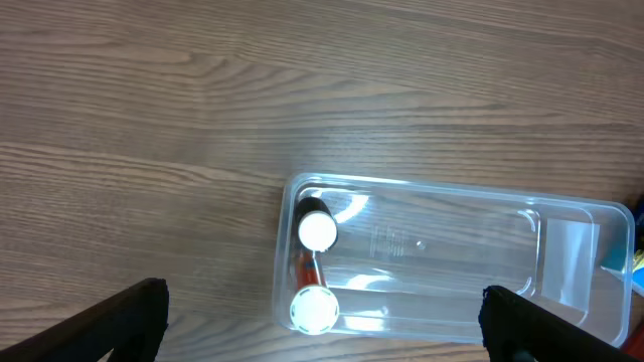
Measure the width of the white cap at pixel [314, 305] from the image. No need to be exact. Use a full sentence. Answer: Side to side, the width of the white cap at pixel [314, 305] is about 1 in.
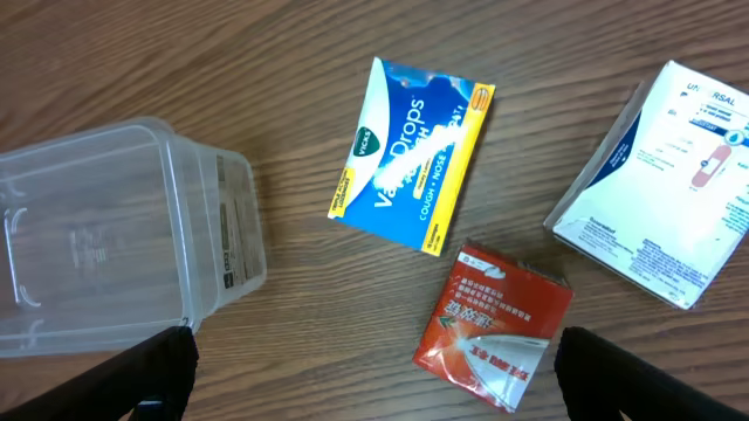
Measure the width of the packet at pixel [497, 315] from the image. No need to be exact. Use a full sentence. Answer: Side to side, the width of the packet at pixel [497, 315] is about 3 in.
